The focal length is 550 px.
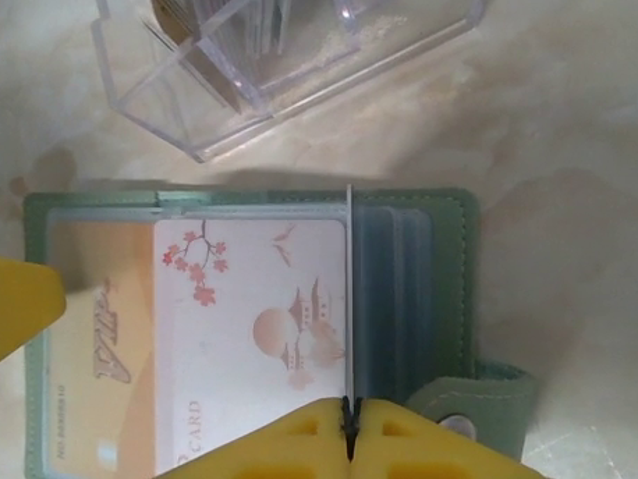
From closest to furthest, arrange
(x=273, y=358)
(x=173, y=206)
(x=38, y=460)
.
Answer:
1. (x=273, y=358)
2. (x=173, y=206)
3. (x=38, y=460)

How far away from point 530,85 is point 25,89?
0.188 metres

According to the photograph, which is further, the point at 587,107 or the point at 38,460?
the point at 38,460

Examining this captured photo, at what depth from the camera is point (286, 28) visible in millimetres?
157

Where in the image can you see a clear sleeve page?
(350, 301)

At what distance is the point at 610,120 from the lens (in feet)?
0.381

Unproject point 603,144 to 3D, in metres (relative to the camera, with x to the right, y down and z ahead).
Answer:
(0.063, -0.021, 0.117)

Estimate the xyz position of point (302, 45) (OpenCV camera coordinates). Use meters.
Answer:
(-0.004, -0.055, 0.154)

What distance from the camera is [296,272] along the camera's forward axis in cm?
13.8

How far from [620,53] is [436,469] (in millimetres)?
98

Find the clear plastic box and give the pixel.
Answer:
[378,16]

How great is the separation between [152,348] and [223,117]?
74 millimetres

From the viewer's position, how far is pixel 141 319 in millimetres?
174

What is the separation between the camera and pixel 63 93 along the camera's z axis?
20.5 cm

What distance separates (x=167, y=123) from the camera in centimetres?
18.0

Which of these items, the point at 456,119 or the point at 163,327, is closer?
the point at 456,119

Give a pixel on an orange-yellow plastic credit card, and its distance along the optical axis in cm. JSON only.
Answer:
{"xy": [113, 315], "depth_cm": 18.1}

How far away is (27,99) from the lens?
0.216 metres

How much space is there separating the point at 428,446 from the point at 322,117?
0.101 meters

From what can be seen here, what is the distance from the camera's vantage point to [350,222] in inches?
5.21
